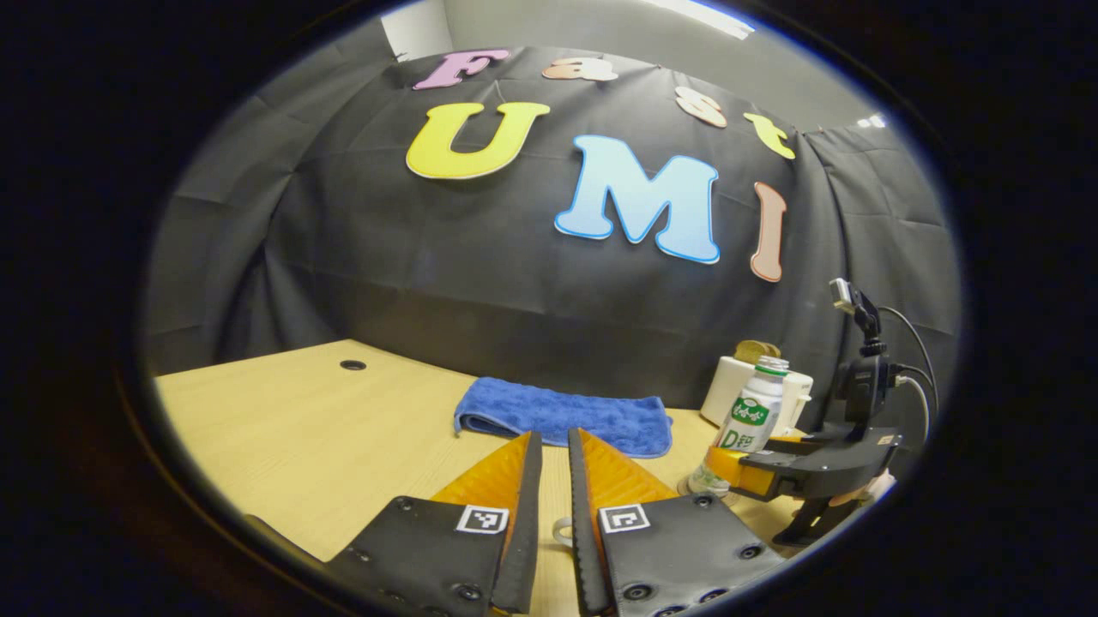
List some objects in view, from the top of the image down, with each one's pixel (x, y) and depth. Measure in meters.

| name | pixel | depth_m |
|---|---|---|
| yellow letter | [430, 155] | 0.510 |
| blue letter | [683, 186] | 0.555 |
| orange letter | [765, 261] | 0.575 |
| blue towel | [636, 428] | 0.409 |

